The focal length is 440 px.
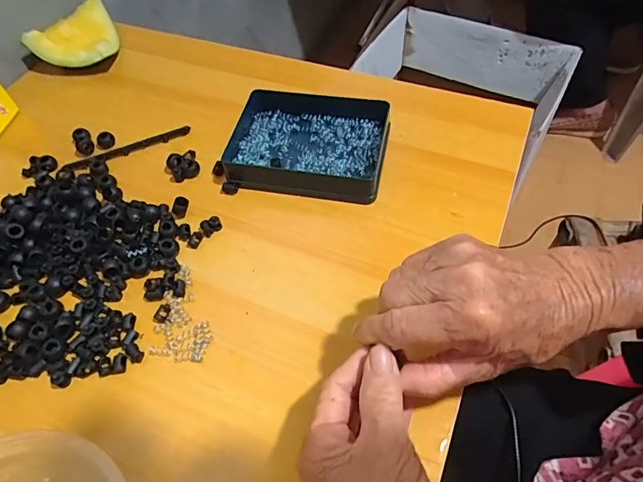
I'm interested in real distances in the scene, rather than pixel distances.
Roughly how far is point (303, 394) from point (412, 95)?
0.335 m

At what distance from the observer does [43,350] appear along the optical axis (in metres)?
0.335

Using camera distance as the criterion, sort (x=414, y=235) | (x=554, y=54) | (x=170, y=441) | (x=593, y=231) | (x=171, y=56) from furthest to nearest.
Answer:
1. (x=554, y=54)
2. (x=593, y=231)
3. (x=171, y=56)
4. (x=414, y=235)
5. (x=170, y=441)

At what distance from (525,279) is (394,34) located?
92.3 cm

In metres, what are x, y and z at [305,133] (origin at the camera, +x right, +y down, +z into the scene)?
(-0.017, -0.112, 0.456)

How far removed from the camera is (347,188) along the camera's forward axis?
39.5cm

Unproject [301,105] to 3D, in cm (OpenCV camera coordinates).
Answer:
(-2.1, -14.2, 46.0)

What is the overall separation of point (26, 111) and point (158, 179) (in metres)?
0.217

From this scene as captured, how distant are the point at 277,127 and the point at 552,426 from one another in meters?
0.370

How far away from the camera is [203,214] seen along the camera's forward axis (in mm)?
415

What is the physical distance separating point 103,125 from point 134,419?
1.080 ft

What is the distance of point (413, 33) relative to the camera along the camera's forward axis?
1.014 m

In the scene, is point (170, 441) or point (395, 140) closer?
point (170, 441)

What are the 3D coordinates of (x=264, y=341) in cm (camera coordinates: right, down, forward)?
(-4.4, 7.8, 34.1)

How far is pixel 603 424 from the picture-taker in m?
0.340

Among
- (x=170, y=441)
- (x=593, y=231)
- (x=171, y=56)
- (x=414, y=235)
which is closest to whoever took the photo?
(x=170, y=441)

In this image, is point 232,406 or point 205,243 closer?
point 232,406

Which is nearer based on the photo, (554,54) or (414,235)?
(414,235)

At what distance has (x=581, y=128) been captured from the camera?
1088 mm

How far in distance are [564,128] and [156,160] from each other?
1.032 m

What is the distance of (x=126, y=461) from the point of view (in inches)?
11.79

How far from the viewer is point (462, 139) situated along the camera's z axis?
17.56 inches

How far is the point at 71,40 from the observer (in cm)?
54.5
